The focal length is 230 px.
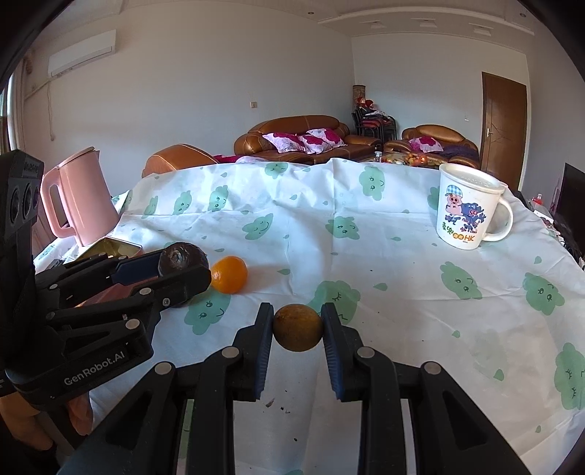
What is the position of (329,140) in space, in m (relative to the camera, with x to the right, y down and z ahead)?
(0.462, -1.501, 2.741)

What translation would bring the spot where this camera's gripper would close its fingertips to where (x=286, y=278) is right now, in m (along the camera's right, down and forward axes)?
(-0.010, -0.009, 0.101)

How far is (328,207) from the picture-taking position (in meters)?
0.357

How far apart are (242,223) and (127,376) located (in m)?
0.270

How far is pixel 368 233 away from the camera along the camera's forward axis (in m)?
0.285

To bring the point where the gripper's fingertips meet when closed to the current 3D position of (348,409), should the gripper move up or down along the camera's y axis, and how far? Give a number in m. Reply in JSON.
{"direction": "down", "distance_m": 0.065}

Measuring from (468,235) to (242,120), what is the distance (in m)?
2.944

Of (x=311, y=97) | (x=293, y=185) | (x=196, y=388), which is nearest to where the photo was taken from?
(x=196, y=388)

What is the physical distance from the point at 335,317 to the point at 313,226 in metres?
0.206

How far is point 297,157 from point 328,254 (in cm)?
218.0

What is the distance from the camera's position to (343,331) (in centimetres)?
9.2

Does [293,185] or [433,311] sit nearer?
[433,311]

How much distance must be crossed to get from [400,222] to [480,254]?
132 mm

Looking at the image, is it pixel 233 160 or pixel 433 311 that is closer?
pixel 433 311

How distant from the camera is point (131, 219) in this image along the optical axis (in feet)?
1.342

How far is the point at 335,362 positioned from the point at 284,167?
377 millimetres

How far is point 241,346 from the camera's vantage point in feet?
0.271

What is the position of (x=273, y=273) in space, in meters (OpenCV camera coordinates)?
(-0.023, 0.023, 0.239)

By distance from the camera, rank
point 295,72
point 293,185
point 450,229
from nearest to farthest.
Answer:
point 450,229 < point 293,185 < point 295,72

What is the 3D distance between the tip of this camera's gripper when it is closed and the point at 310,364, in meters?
0.049

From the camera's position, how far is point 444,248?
247 mm

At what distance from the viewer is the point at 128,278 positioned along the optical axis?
0.128 m

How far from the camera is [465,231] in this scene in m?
0.227

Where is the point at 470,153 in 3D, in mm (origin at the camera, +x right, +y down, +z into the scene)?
(2532, -1427, 2273)

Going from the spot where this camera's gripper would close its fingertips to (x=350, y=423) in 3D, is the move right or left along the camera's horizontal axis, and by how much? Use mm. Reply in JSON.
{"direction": "right", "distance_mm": 34}

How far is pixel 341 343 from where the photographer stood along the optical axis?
84 millimetres

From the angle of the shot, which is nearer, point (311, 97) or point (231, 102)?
point (231, 102)
